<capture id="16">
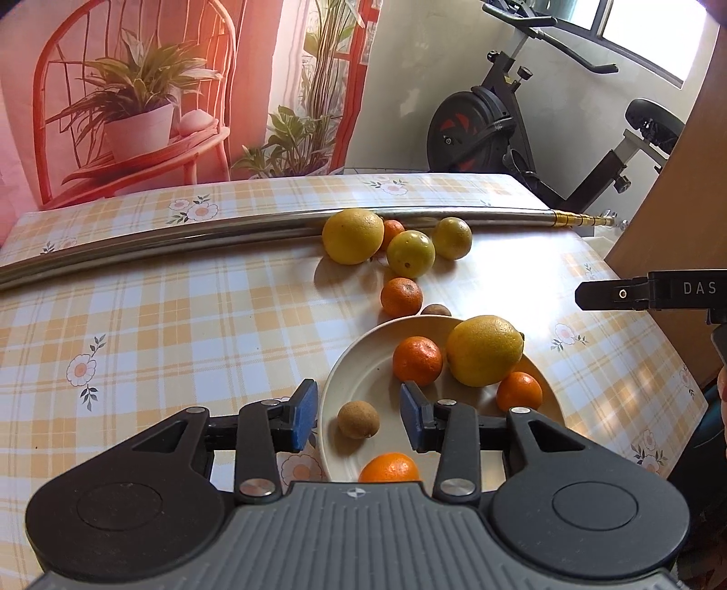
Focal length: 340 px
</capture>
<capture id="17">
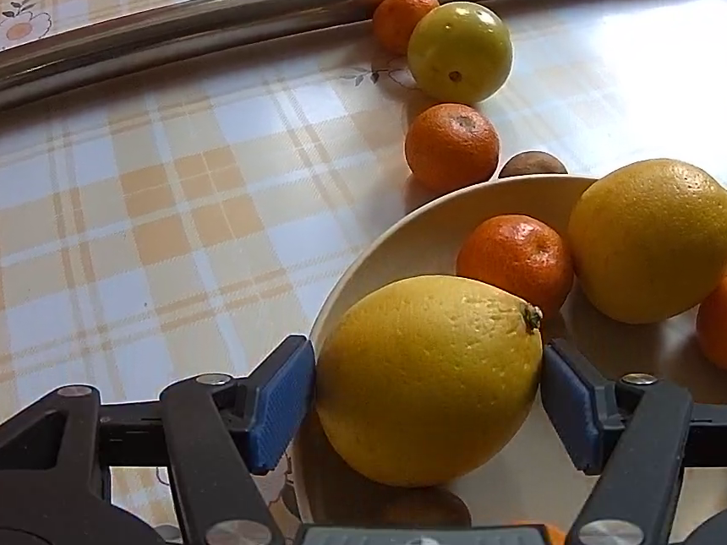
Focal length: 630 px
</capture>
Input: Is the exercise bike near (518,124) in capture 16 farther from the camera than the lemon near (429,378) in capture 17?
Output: Yes.
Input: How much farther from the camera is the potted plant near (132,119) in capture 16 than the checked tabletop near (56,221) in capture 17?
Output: 7.8 inches.
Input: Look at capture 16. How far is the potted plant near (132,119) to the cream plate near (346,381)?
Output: About 22.0 inches.
